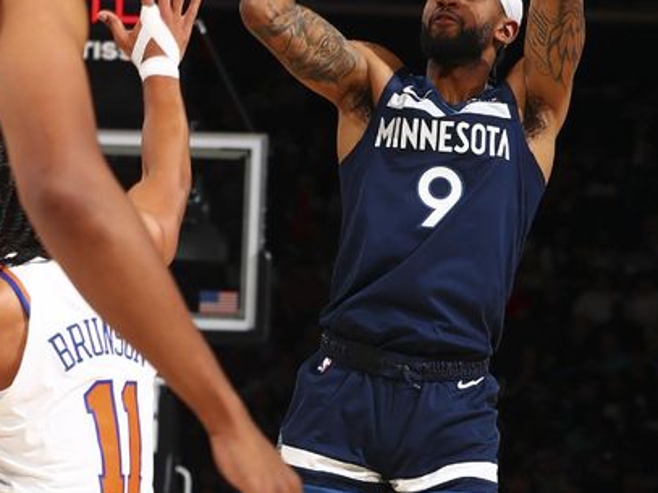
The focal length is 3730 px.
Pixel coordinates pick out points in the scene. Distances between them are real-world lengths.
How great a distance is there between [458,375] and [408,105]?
786 millimetres

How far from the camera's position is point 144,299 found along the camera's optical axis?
4.97 m

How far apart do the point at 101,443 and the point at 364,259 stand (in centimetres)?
230

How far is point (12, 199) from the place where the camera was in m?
8.23

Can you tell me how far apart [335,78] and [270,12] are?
31 cm

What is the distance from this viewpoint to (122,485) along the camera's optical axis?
7848 mm

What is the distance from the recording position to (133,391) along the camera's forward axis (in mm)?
7993

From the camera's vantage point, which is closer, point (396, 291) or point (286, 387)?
point (396, 291)

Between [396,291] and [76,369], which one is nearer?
[76,369]

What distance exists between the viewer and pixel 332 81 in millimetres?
10411

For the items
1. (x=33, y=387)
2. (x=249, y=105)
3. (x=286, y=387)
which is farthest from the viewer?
(x=249, y=105)

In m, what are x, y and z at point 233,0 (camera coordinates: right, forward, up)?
(-0.90, 35.41, 2.33)

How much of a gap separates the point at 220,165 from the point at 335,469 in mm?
20359

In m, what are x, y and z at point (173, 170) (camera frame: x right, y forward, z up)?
(-0.34, 8.30, 0.17)

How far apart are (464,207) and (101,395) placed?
240cm

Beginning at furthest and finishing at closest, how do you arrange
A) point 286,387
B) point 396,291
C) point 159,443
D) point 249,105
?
point 249,105, point 286,387, point 159,443, point 396,291

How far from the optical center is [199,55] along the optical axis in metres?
36.6

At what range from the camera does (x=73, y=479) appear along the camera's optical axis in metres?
7.75

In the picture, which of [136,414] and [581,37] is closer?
[136,414]

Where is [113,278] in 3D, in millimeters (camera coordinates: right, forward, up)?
(-286, 4962, -43)

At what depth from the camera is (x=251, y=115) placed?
37.3 meters

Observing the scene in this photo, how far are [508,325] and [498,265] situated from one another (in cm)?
2297

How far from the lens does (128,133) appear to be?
699 inches
